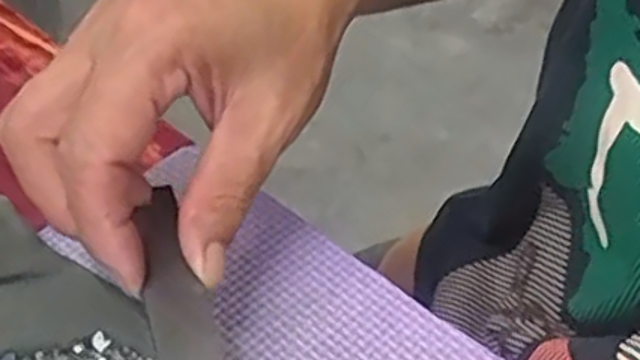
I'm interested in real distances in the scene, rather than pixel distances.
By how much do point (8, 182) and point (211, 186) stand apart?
153 millimetres

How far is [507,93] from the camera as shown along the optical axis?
1.553m

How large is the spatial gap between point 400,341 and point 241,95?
98 millimetres

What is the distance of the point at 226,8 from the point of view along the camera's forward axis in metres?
0.275

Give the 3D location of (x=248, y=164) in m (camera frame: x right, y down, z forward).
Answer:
(-0.022, -0.005, 0.281)

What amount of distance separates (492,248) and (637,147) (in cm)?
13.7

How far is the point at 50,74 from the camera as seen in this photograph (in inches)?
10.62

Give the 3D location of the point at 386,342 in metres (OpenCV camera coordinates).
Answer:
(0.022, 0.055, 0.304)

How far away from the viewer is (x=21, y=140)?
0.265 m

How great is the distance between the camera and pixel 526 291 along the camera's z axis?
13.08 inches

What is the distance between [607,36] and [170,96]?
12.6cm

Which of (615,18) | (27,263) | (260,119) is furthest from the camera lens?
(27,263)

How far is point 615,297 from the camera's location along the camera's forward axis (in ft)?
0.859

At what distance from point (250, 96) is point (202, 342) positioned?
0.253 feet

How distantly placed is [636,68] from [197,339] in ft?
0.460

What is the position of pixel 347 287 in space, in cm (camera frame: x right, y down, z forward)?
(1.0, 3.8, 32.1)

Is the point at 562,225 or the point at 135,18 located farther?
the point at 562,225

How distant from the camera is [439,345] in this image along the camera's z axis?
30.3 centimetres

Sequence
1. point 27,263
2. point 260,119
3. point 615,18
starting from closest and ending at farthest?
point 615,18 → point 260,119 → point 27,263

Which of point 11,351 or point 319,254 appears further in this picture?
point 319,254

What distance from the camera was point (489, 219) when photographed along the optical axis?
36.9 cm

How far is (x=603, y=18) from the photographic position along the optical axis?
0.260m

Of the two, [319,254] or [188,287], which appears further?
[319,254]
